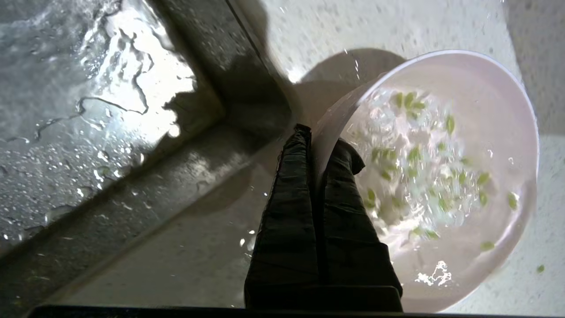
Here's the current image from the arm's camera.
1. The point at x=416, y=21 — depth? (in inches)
Looks like 8.2 in.
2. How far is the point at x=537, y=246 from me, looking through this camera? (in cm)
Maybe 31.1 cm.
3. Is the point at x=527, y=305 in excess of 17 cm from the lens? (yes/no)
yes
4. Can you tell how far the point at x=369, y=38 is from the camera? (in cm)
Approximately 19.8 cm.
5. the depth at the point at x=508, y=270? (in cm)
30.2 cm from the camera.
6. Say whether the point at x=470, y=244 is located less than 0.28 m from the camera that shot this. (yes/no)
yes
